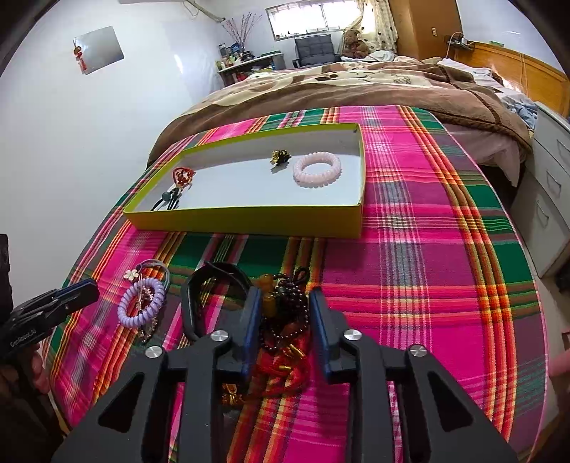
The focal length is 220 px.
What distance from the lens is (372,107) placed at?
0.34 meters

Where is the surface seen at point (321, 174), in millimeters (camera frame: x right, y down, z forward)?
(38, -63, 205)

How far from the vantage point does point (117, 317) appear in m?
0.16

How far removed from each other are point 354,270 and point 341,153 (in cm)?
15.7

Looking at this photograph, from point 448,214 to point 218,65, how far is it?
2968 mm

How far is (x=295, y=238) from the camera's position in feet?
0.56

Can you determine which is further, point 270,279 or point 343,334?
point 270,279

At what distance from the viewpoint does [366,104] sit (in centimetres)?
56.9

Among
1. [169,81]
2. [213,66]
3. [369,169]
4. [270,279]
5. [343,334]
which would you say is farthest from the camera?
[213,66]

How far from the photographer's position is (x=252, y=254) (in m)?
0.17

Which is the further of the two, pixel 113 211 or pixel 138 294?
pixel 113 211

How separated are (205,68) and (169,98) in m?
0.78

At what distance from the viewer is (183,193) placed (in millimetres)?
270

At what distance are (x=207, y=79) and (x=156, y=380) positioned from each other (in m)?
2.73

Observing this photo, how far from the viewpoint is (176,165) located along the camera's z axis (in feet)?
1.02

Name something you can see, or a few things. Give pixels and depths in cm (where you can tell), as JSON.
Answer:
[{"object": "dark bead bracelet", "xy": [285, 303]}, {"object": "yellow tray", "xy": [249, 220], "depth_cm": 16.9}]

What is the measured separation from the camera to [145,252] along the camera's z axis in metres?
0.21

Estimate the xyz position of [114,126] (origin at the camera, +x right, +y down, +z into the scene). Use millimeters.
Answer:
(-1191, -792, 1053)
